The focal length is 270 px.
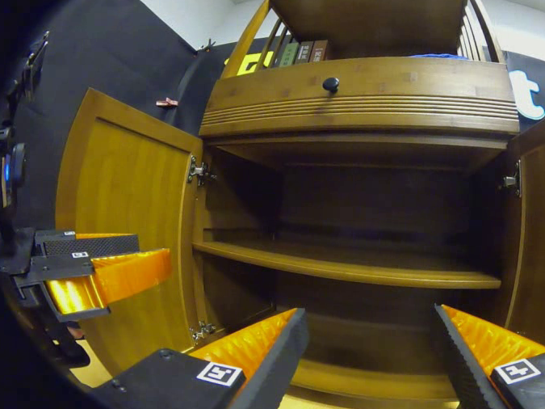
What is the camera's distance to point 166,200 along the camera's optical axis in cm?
43.0

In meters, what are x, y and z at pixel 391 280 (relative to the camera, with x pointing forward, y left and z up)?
(0.317, -0.157, -0.122)

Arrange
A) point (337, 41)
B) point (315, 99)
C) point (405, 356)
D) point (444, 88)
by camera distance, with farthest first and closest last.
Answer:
1. point (337, 41)
2. point (405, 356)
3. point (315, 99)
4. point (444, 88)

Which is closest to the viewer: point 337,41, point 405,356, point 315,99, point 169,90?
point 315,99

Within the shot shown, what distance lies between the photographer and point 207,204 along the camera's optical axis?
1.707 ft

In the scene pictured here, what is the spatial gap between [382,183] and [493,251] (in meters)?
0.38

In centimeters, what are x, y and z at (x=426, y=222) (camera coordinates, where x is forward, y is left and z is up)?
(55.5, -37.6, -5.6)

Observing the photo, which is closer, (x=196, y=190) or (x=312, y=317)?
(x=196, y=190)

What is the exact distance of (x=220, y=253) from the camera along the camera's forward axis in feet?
1.51

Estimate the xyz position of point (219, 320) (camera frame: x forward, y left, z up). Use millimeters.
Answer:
(553, 149, -300)

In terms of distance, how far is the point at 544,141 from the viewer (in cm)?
14.6

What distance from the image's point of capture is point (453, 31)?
1.557 ft

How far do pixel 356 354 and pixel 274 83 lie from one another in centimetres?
70.4

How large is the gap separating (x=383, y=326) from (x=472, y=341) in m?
0.68

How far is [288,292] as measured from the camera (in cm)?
77.3

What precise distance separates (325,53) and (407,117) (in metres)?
0.54

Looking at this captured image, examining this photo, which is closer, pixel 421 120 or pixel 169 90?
pixel 421 120

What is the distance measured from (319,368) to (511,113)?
678mm

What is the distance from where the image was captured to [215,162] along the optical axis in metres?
0.53

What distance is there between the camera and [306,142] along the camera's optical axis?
1.319 ft

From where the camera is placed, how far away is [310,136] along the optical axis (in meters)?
0.38

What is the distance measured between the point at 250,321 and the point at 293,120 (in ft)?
1.93

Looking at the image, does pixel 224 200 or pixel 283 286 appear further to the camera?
pixel 283 286
